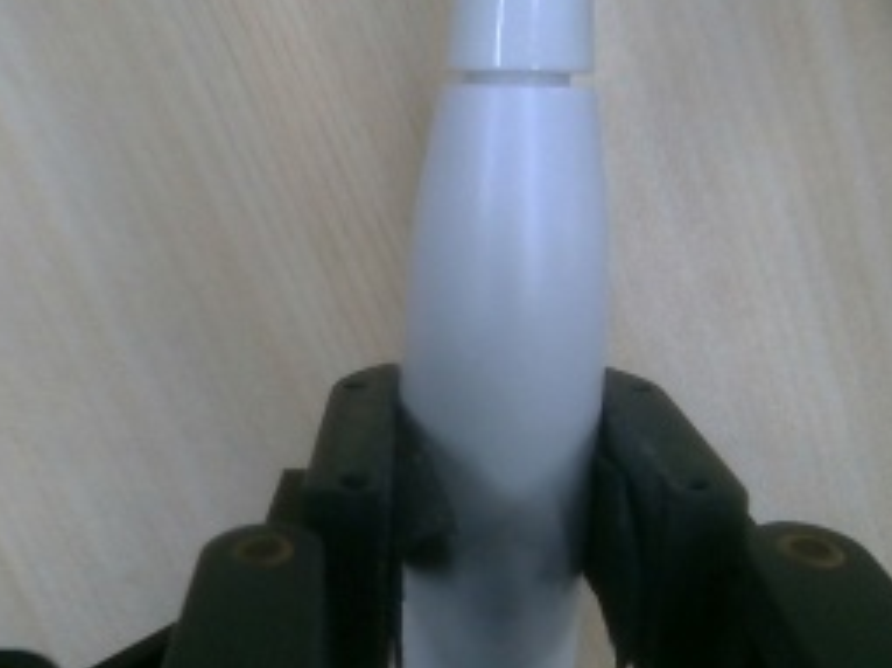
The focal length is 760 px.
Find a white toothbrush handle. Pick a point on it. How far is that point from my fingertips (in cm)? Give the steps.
Where the fingertips would meet: at (478, 418), depth ~ 11.2 cm
White toothbrush handle: at (505, 358), depth ~ 8.2 cm
Forward = object depth - fingertip depth = 8.2 - 11.2 = -3.0 cm
Right of the fingertips ~ 0.1 cm
Down from the fingertips ~ -0.8 cm
Straight-line distance = sqrt(forward**2 + right**2 + down**2) = sqrt((-3.0)**2 + 0.1**2 + (-0.8)**2) = 3.1 cm
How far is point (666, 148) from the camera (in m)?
0.126
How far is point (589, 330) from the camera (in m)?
0.085
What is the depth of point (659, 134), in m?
0.126
